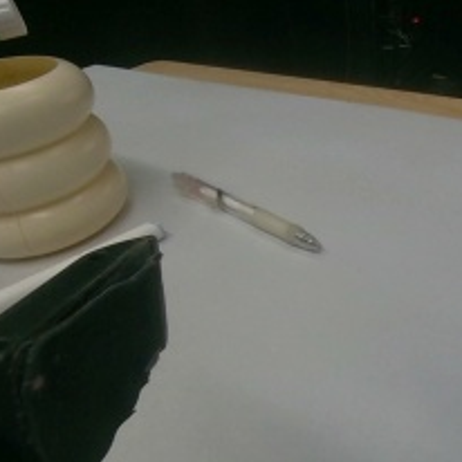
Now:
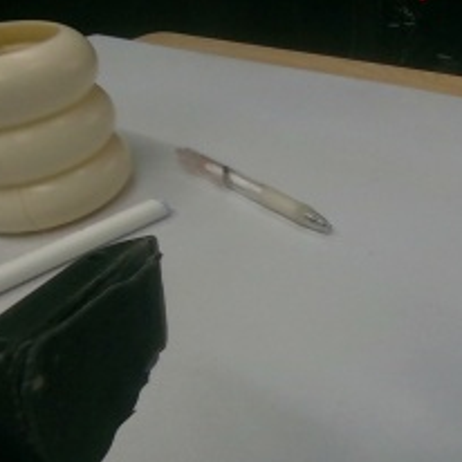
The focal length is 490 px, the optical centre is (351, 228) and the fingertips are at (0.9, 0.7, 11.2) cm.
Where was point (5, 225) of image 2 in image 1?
[4, 251]
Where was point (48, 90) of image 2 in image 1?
[45, 121]
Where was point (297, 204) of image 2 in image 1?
[287, 225]
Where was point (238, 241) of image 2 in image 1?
[232, 261]
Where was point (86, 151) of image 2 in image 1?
[83, 178]
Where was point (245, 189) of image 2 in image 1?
[238, 211]
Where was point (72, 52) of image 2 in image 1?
[69, 84]
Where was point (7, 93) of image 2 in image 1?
[6, 124]
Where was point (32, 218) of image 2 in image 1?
[30, 244]
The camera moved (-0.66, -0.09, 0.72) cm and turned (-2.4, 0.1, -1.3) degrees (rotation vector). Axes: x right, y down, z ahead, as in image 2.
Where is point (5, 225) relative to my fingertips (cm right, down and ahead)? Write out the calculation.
Match in image 1: (4, 251)
Lens distortion: small
With the camera's turn undone = (4, 251) rotated by (2.4, -0.1, 1.3) degrees = (3, 223)
Shift in x = 3 - 5 = -2 px, too small to triangulate
Depth ≈ 27.4 cm
Right of the camera ≈ -19.6 cm
Down from the camera ≈ -0.2 cm
Offset = (right, down, depth) - fingertips = (-19.6, -0.2, 27.4) - (0.9, 0.7, 11.2) = (-20.5, -0.9, 16.2) cm
Between the fingers? no
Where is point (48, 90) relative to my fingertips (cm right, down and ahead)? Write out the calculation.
Match in image 1: (45, 121)
Lens distortion: small
With the camera's turn undone = (45, 121) rotated by (2.4, -0.1, 1.3) degrees = (43, 92)
Shift in x = 43 - 48 = -5 px, too small to triangulate
Depth ≈ 25.1 cm
Right of the camera ≈ -15.7 cm
Down from the camera ≈ -7.1 cm
Offset = (right, down, depth) - fingertips = (-15.7, -7.1, 25.1) - (0.9, 0.7, 11.2) = (-16.6, -7.8, 13.9) cm
Between the fingers? no
